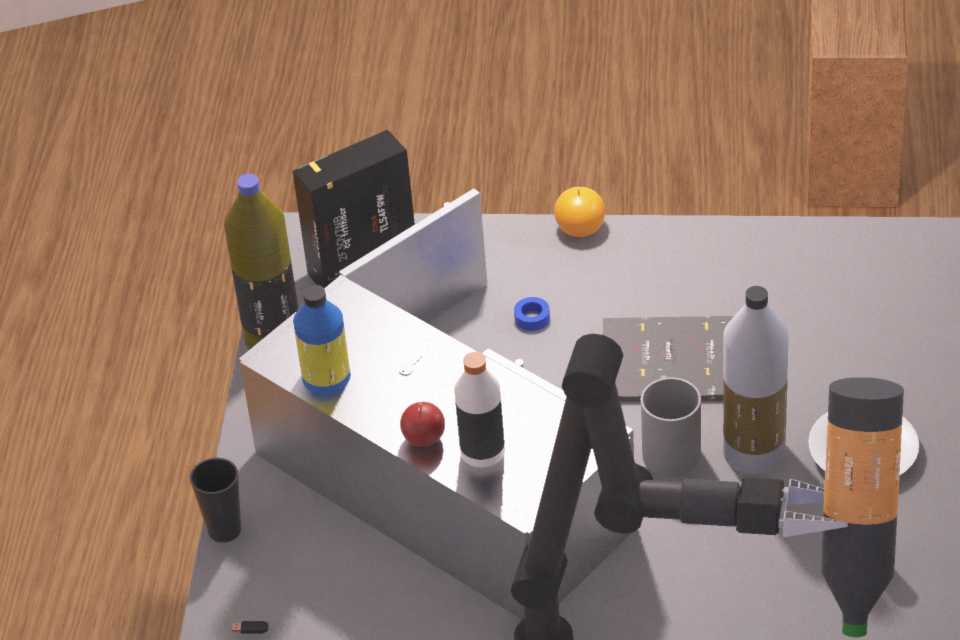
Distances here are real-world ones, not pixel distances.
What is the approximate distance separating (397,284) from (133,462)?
123.9cm

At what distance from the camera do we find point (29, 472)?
16.359 ft

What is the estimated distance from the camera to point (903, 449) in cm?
375.8

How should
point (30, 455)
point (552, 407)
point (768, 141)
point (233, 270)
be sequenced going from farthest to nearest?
point (768, 141) > point (30, 455) > point (233, 270) > point (552, 407)

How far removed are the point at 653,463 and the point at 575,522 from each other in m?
0.253

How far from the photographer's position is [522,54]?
18.960 feet

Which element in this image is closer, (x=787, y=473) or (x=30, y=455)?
(x=787, y=473)

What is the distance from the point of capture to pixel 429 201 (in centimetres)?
545.8

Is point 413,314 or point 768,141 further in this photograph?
point 768,141

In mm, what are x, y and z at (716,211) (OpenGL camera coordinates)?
(476, 219, -5383)

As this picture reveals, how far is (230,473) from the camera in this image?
3.692 metres

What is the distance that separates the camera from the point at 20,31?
5946mm

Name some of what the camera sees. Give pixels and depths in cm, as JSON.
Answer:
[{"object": "box", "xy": [352, 203], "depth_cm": 398.1}, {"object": "bottle", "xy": [321, 343], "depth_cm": 358.6}]

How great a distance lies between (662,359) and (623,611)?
467mm

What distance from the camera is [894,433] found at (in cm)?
314.3

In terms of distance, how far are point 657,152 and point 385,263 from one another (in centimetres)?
175.0

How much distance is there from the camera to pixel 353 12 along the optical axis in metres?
5.921

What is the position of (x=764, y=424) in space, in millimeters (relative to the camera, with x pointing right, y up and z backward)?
(393, -144, -3686)
